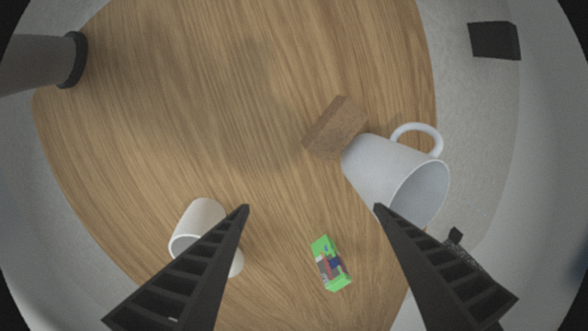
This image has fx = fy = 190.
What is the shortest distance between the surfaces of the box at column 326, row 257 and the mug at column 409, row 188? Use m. 0.099
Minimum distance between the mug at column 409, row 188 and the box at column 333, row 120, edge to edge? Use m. 0.016
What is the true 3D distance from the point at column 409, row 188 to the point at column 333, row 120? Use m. 0.135
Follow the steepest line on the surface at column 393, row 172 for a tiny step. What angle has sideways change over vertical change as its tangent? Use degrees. 3
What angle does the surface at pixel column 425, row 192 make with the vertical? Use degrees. 3
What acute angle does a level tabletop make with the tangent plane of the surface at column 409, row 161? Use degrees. 87
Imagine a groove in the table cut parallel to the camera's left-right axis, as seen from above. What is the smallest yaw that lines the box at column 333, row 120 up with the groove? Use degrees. 52
